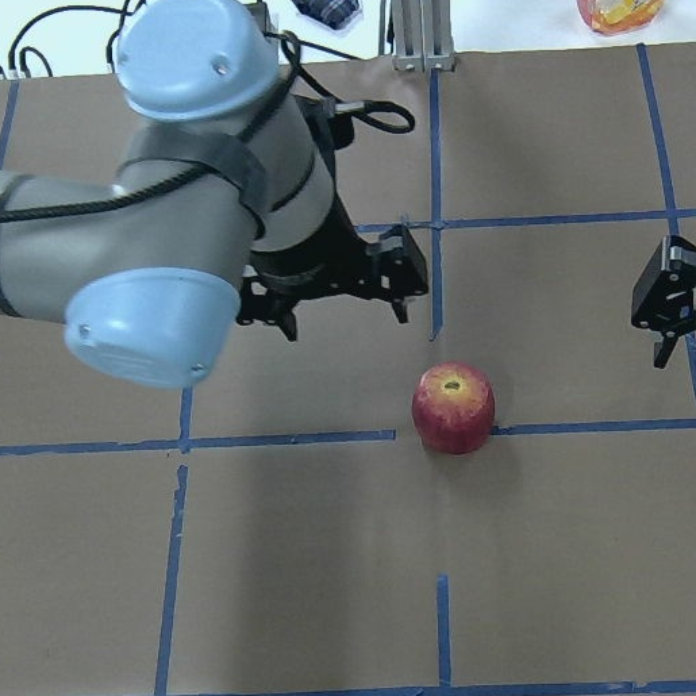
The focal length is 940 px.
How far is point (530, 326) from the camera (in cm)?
93.0
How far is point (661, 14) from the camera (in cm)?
117.6
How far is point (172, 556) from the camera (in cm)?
84.7
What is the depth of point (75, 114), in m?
1.084
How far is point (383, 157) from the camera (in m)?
1.030
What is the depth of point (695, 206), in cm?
97.8
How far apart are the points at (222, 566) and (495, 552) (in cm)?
24.3
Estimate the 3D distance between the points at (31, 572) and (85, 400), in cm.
17.3
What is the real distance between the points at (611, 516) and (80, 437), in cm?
50.6
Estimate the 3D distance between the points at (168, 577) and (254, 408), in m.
0.179
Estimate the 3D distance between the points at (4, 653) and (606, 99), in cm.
82.7
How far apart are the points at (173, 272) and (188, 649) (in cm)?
44.9
